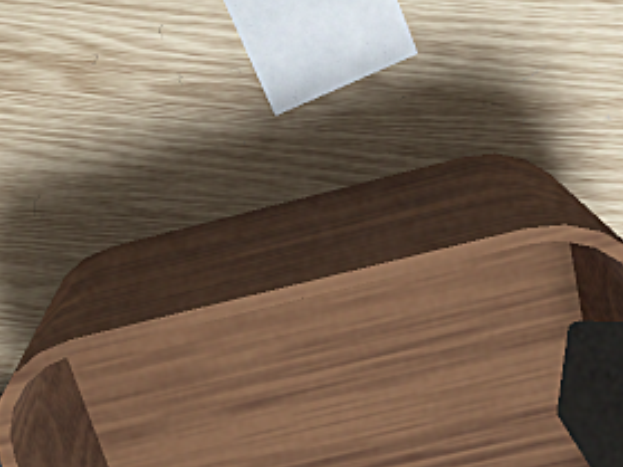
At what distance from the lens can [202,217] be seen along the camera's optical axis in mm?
335

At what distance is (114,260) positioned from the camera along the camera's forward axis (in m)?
0.321

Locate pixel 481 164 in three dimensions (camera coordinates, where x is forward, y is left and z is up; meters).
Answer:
(0.322, -0.061, 0.025)

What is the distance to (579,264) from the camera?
33.8 centimetres

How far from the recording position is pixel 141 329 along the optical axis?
26.4 cm

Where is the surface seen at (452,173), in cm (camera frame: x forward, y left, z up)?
(31.9, -5.0, 2.2)

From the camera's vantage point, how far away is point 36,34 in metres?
0.306

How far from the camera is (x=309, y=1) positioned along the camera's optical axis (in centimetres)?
30.5

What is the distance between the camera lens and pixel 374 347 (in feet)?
1.166

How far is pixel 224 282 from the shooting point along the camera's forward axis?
27.6cm

